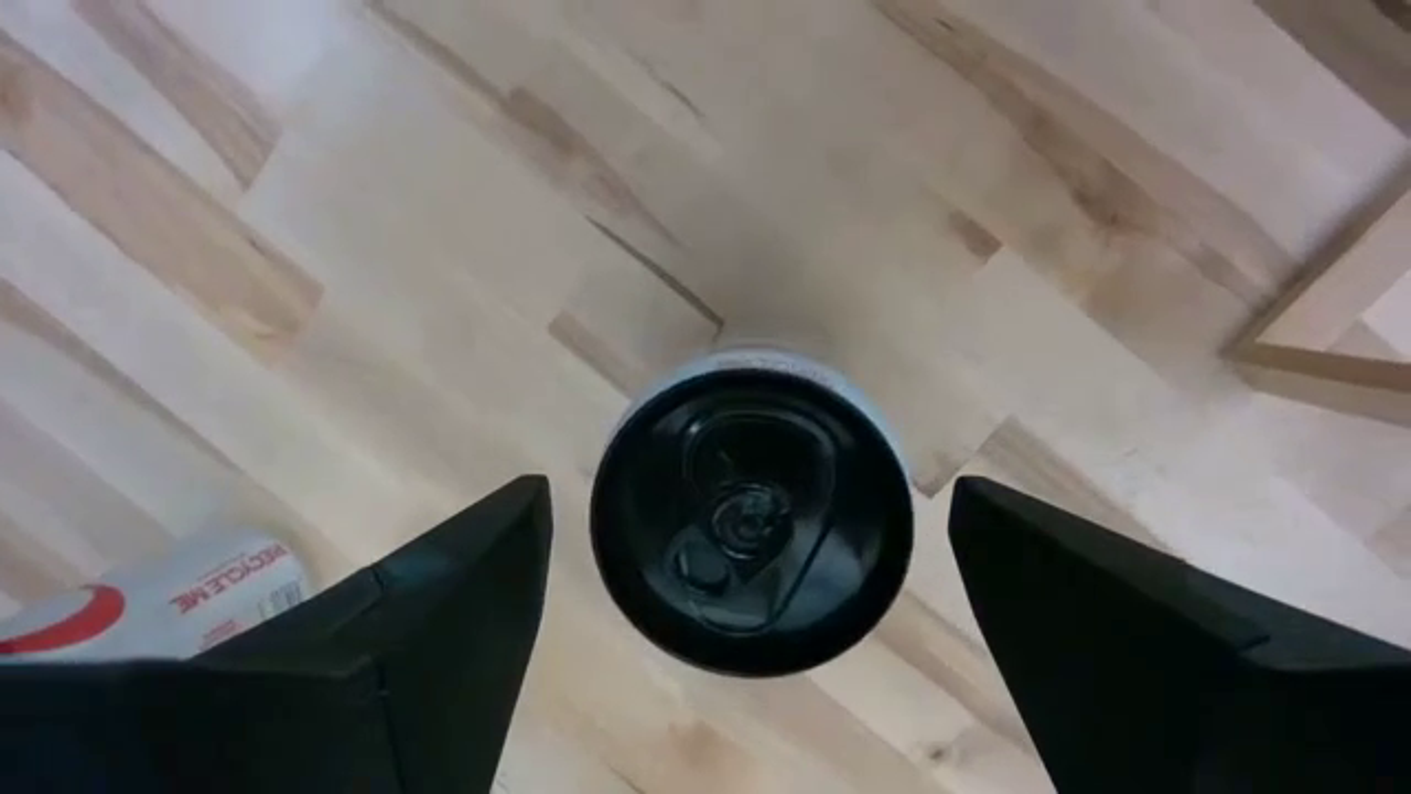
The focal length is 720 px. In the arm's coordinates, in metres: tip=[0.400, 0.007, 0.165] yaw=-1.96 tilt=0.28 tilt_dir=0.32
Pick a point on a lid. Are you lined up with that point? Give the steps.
Lid: pixel (752, 497)
Going straight down, the gripper lands at: (777, 491)
Error right in the picture ≈ -0.004 m
Error up in the picture ≈ -0.002 m
Picture right, in the arm's axes = (cos(yaw), sin(yaw)) = (cos(-1.96), sin(-1.96)) = (-0.379, -0.925)
Picture up, in the arm's axes = (-sin(yaw), cos(yaw)) = (0.925, -0.379)
Move = error right × picture right + error up × picture up = -0.004 × (-0.379, -0.925) + (-0.002) × (0.925, -0.379) = (0.000, 0.004) m
New position = tip + move = (0.400, 0.007) + (0.000, 0.004) = (0.400, 0.011) m
Distance to move = √(0.000² + 0.004²) = 0.004 m
Lined up (within 0.02 m)? 0.004 < 0.02, so yes
